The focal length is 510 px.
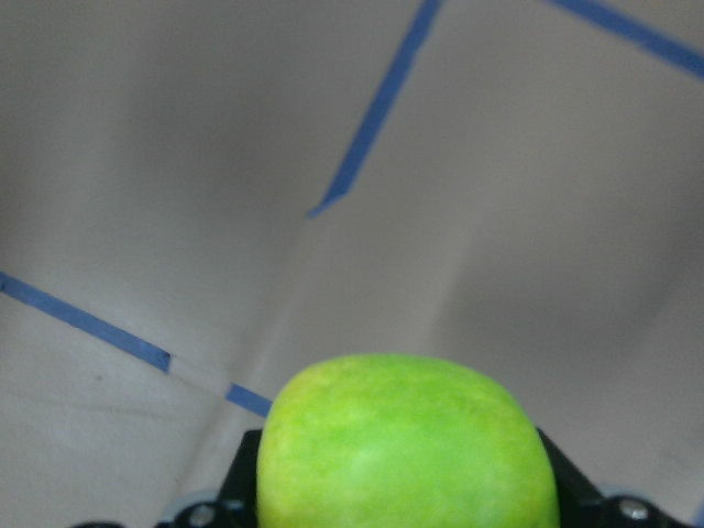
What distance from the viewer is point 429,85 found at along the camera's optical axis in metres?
0.240

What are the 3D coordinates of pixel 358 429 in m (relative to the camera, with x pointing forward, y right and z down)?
(0.117, 0.001, 0.038)

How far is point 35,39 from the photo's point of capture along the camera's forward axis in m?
0.250

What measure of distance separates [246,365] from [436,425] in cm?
16.4

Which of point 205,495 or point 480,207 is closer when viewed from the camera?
point 480,207

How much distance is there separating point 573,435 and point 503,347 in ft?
0.188

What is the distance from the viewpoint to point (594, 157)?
0.785 feet

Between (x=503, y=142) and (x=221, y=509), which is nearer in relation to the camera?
(x=221, y=509)

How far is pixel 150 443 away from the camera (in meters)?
0.271

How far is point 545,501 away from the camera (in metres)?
0.117

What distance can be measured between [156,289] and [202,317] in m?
0.027

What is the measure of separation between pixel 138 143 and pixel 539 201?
0.197m

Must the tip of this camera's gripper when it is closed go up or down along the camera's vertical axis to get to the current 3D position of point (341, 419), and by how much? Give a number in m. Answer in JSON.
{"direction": "up", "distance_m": 0.021}

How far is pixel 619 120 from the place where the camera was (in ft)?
0.776

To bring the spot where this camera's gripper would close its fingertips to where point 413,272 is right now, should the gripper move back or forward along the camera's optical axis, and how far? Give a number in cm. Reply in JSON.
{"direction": "forward", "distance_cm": 9.1}

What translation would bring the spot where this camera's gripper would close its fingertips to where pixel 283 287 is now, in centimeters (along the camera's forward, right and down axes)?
(9.6, -4.7, -4.6)

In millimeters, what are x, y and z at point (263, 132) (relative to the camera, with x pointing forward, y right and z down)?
(248, -44, -64)

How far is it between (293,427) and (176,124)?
0.591 feet

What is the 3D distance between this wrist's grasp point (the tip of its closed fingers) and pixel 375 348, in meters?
0.098

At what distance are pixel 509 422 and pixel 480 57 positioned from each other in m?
0.176

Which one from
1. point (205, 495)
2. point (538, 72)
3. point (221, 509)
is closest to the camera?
point (221, 509)

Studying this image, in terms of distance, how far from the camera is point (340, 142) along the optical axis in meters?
0.246

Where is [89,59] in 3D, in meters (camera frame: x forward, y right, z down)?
(0.249, -0.130, -0.100)

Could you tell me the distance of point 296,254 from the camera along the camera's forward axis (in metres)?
0.254

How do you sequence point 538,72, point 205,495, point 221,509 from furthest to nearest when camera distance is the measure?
point 205,495 > point 538,72 > point 221,509

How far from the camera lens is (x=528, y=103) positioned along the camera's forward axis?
0.238 metres
